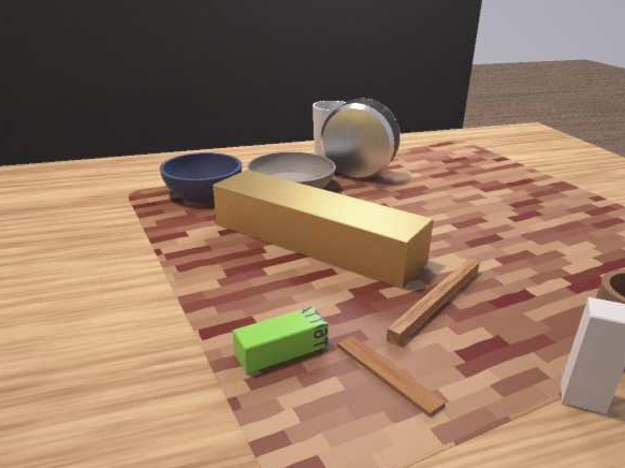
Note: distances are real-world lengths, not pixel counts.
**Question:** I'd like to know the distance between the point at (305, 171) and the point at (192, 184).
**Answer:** 0.141 m

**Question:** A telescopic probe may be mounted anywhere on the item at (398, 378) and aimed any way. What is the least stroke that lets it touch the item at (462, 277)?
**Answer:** 0.017 m

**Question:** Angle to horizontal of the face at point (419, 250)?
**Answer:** 90 deg

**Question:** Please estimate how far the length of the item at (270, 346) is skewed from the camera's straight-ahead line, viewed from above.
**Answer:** 62 deg

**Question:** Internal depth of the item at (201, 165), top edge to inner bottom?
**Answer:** 0.025 m

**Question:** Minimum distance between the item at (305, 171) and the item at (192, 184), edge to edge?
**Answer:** 0.005 m

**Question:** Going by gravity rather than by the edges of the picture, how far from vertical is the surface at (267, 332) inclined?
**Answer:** 90 deg

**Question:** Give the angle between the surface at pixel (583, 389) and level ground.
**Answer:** 90 deg

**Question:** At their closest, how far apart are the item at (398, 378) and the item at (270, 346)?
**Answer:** 0.006 m

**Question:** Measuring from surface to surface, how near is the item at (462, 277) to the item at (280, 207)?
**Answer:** 0.024 m

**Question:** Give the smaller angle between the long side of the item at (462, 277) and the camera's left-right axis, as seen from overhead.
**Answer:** 51 deg

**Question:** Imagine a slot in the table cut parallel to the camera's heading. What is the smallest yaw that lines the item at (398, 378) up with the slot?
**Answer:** 39 deg

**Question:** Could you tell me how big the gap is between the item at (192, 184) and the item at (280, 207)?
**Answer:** 0.023 m

